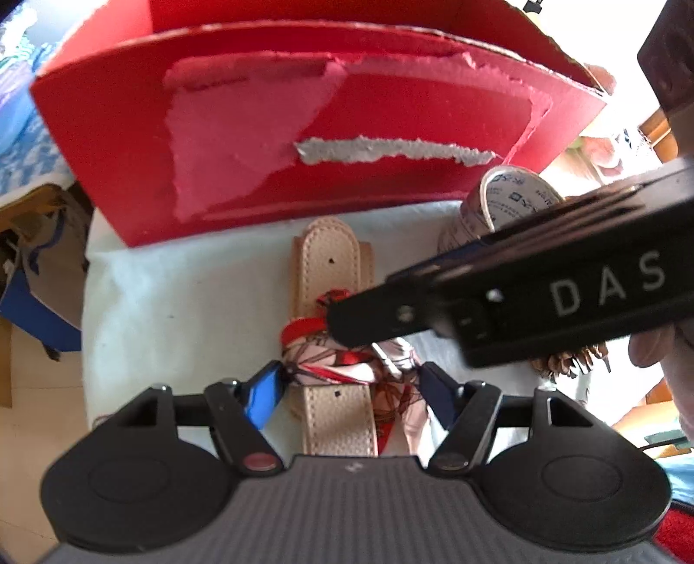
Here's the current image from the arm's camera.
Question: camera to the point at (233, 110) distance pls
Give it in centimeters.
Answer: 10.3

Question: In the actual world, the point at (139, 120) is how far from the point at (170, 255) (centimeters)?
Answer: 9.6

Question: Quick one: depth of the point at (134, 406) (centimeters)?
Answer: 6.9

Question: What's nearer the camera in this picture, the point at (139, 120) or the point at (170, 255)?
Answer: point at (139, 120)

